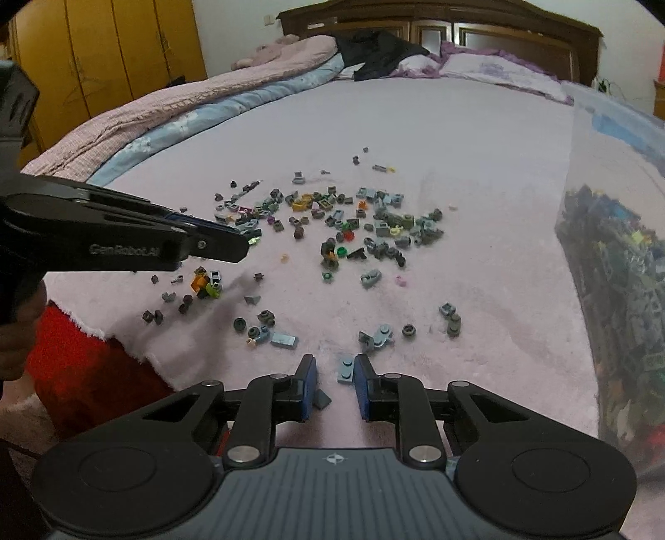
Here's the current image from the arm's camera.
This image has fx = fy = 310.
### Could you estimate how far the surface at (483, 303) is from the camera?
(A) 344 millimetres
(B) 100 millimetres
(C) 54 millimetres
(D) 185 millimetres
(D)

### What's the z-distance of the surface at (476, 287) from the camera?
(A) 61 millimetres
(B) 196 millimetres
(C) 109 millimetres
(B)

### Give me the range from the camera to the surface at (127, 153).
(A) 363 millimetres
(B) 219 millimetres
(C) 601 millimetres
(C)

